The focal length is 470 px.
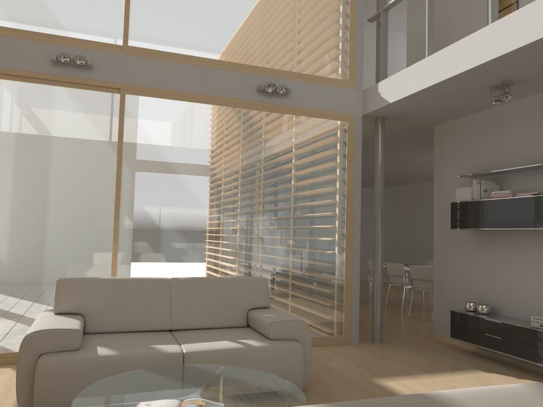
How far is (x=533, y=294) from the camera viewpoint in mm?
4588

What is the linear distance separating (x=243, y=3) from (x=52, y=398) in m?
4.25

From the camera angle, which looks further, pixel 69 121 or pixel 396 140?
pixel 396 140

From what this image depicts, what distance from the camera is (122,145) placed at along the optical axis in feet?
15.3

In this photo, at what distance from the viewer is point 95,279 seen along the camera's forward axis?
379cm

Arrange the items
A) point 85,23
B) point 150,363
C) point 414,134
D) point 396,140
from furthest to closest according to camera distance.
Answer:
point 396,140, point 414,134, point 85,23, point 150,363

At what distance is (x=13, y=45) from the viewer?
4.38m

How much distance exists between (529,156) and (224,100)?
10.4 feet

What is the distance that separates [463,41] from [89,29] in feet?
11.6

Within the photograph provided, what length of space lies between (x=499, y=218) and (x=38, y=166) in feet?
14.7

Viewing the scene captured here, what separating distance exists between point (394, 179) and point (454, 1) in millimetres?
6295

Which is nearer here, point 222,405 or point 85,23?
point 222,405

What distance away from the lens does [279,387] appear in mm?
2658

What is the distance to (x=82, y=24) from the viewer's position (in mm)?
4631

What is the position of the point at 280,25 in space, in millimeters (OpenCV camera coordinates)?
(106, -2030, 5350)

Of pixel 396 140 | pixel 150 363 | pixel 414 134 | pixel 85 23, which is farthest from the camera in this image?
pixel 396 140

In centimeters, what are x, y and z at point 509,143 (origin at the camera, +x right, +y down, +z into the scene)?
(251, -63, 495)

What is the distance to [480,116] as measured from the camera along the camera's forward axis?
17.6 ft

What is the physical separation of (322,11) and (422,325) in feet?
14.7

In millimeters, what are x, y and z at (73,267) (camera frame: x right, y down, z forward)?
(-1885, 610, 4488)

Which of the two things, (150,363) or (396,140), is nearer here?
(150,363)

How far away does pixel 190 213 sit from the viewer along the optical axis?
4875mm

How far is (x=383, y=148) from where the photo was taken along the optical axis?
5.67m
